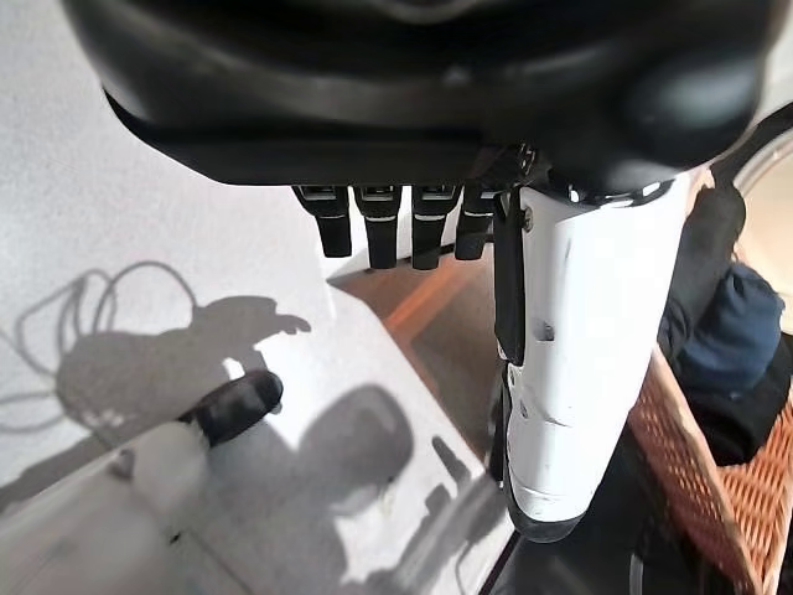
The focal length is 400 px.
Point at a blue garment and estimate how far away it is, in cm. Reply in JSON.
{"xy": [731, 347], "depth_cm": 35.7}
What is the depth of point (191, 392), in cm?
50.1
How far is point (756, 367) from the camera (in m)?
0.359
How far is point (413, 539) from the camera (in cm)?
58.5
